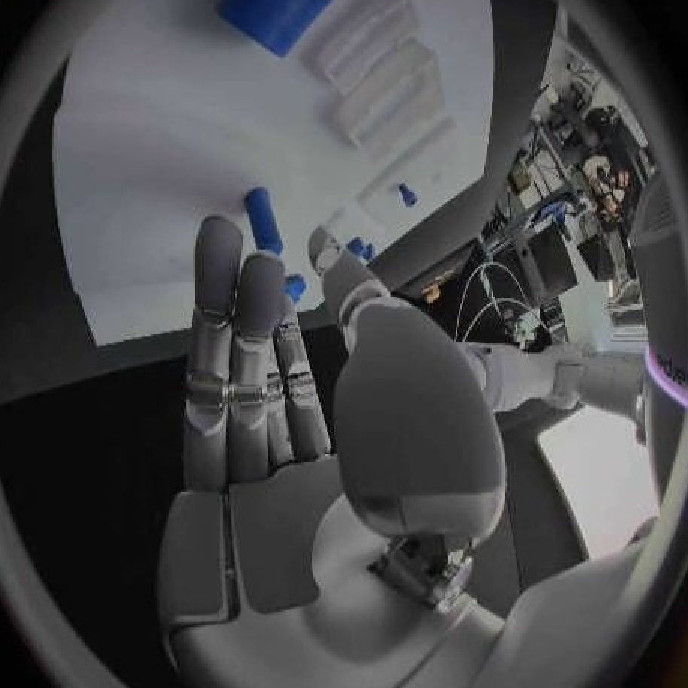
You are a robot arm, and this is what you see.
Input: Is the point at (459, 224) less than 0.87 m from the camera? Reply YES or NO.
Output: YES
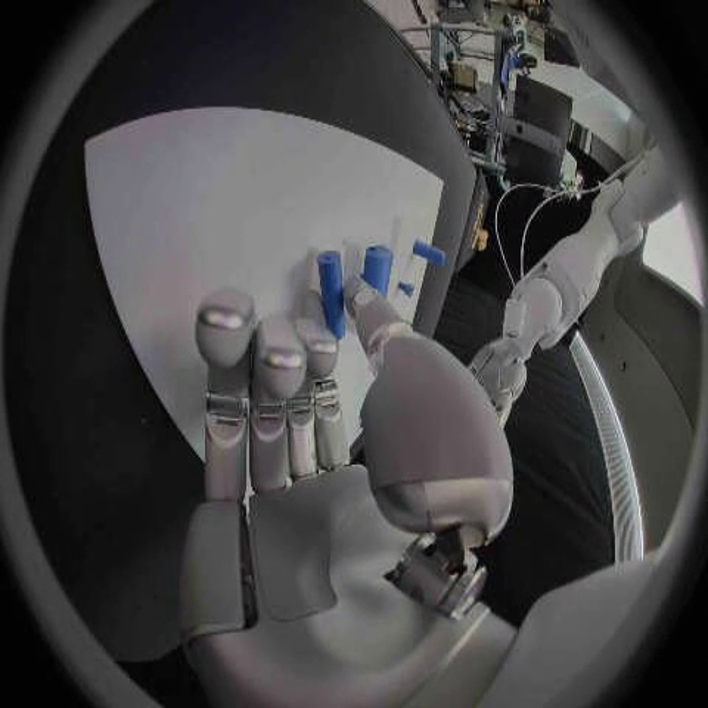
Input: Is the point at (282, 232) less than 0.05 m from the camera? Reply YES or NO.
Output: NO
